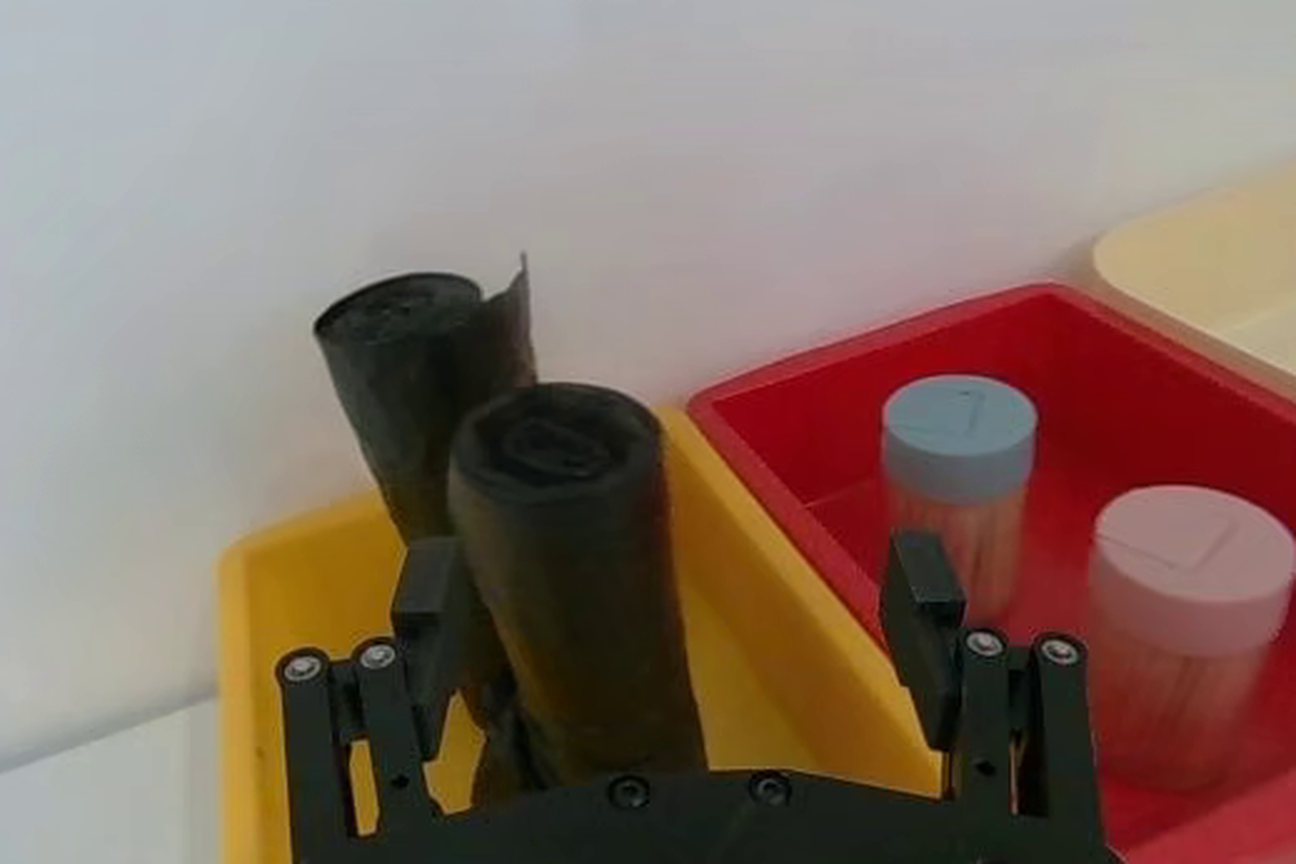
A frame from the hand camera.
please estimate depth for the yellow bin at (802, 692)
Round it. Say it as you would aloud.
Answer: Thirty-one centimetres.
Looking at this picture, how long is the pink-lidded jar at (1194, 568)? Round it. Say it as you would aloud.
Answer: Nine centimetres.
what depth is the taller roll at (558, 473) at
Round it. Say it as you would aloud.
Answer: Twenty centimetres.
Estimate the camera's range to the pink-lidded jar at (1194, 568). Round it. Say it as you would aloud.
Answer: Twenty-six centimetres.
